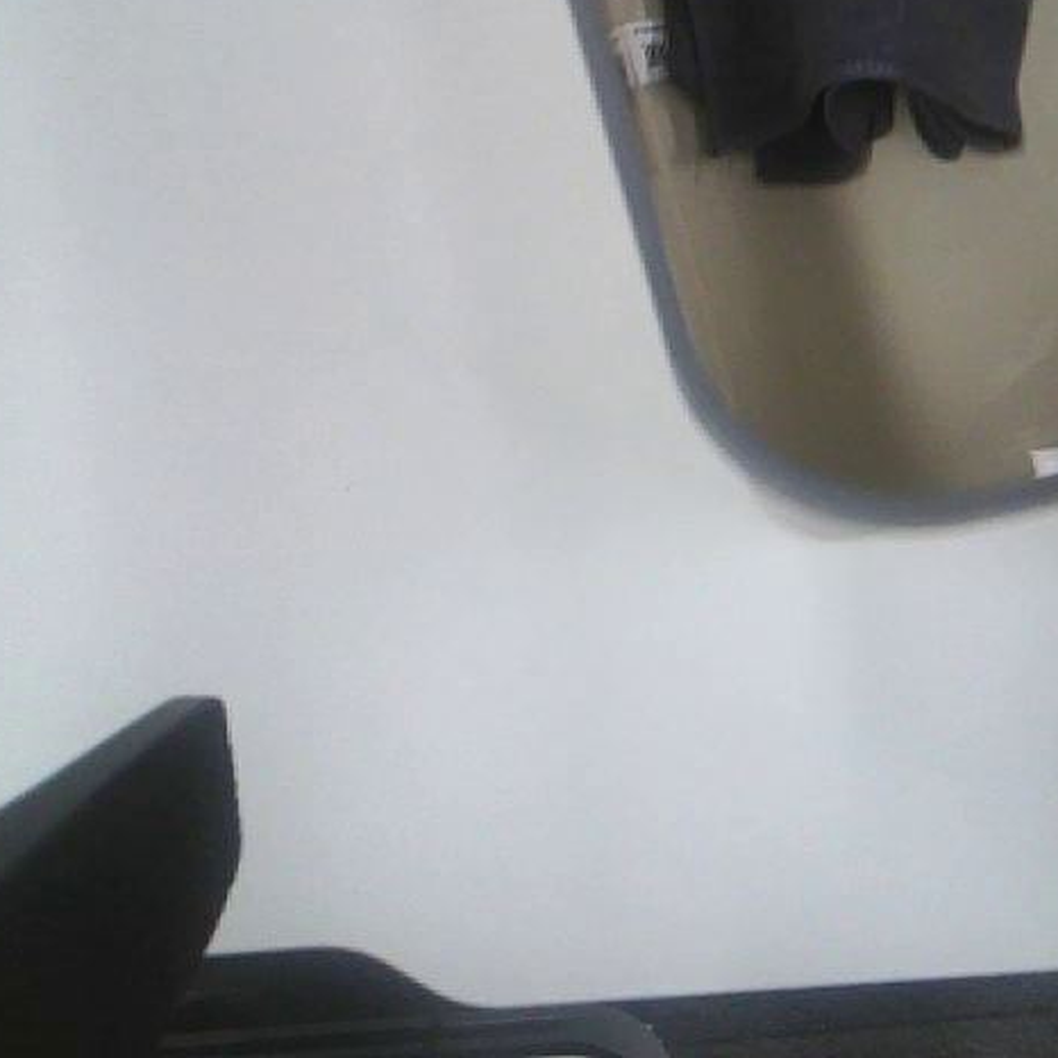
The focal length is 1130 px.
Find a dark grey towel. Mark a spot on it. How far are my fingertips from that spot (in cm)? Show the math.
Where the fingertips would meet: pixel (660, 769), depth ≈ 12.0 cm
Dark grey towel: pixel (852, 62), depth ≈ 38.7 cm
Forward = object depth − fingertip depth = 38.7 − 12.0 = 26.7 cm
Right of the fingertips ≈ 6.5 cm
Down from the fingertips ≈ -17.1 cm
Total distance = √(forward² + right² + down²) = √(26.7² + 6.5² + (-17.1)²) = 32.4 cm
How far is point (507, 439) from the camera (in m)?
0.432
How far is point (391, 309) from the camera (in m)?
0.441
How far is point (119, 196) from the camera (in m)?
0.452
